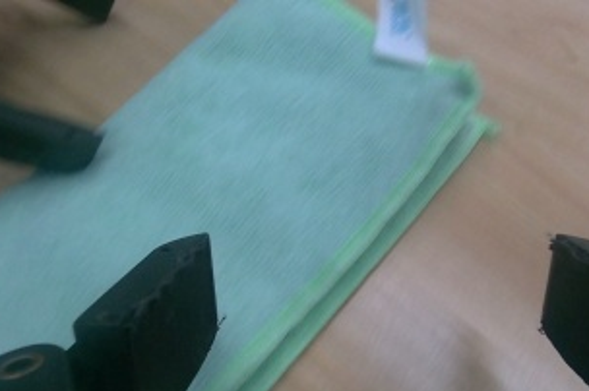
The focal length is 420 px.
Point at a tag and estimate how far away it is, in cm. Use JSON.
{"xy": [402, 33], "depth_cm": 19.1}
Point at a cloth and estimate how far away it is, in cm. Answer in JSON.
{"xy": [223, 165], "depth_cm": 16.7}
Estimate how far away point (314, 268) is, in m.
0.15
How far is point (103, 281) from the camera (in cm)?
14.3
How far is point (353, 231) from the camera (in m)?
0.15
